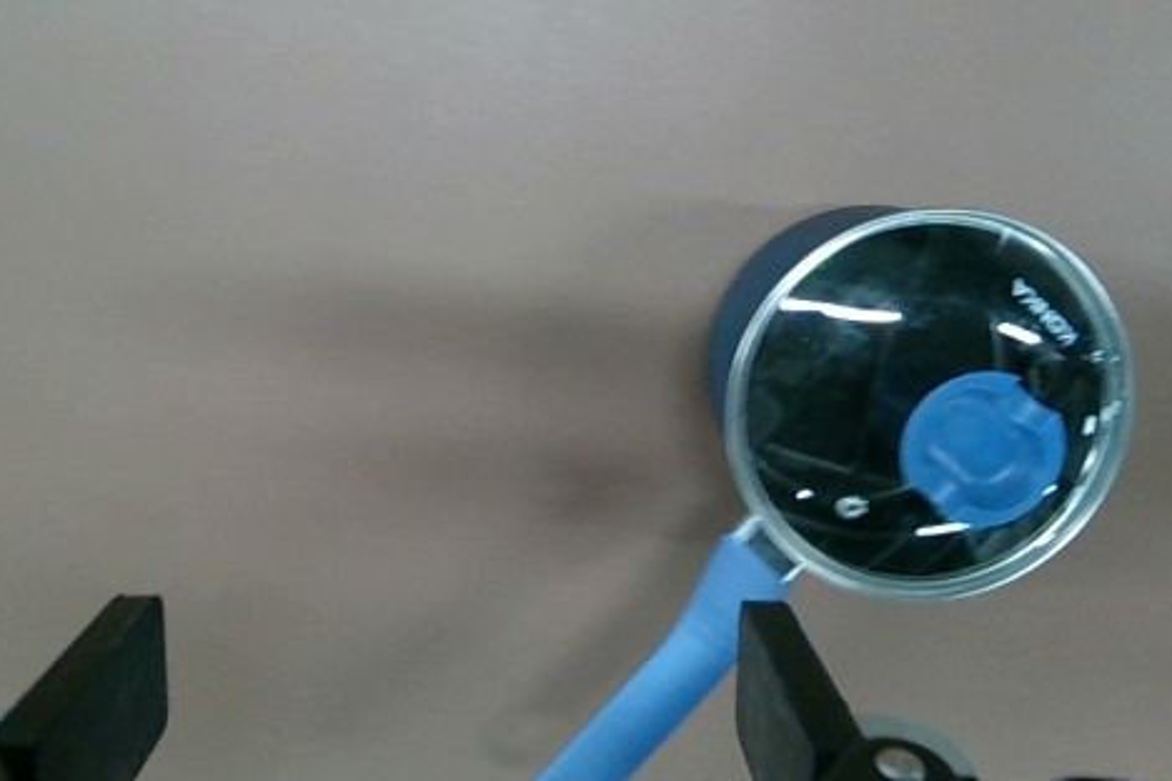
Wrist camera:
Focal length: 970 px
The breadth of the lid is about 17.2 cm.
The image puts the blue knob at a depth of 36.7 cm.
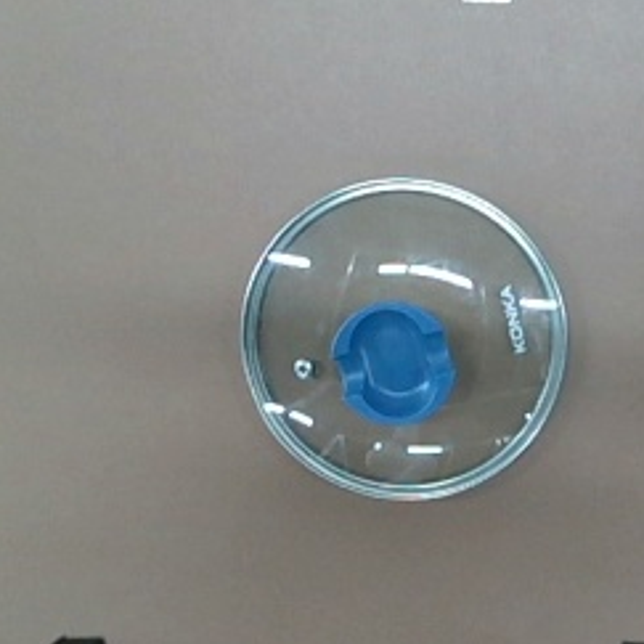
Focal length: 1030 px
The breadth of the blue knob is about 5.2 cm.
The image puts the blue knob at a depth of 49.1 cm.
